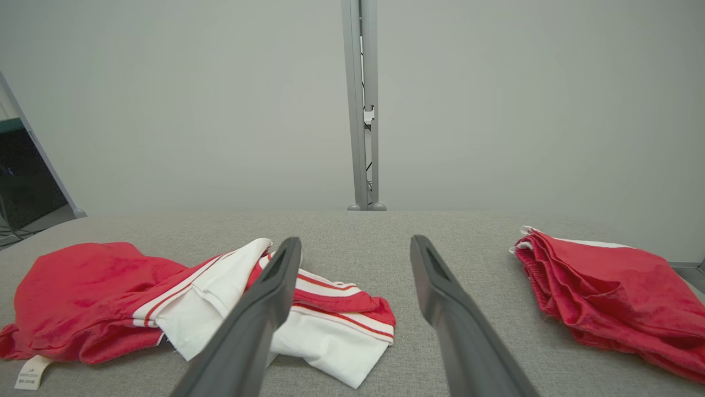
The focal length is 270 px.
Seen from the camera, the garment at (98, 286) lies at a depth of 27.9 cm.
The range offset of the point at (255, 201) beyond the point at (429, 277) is 72.4 cm.
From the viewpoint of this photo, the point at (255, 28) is 60.2 cm away.
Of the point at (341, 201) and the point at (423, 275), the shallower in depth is the point at (423, 275).
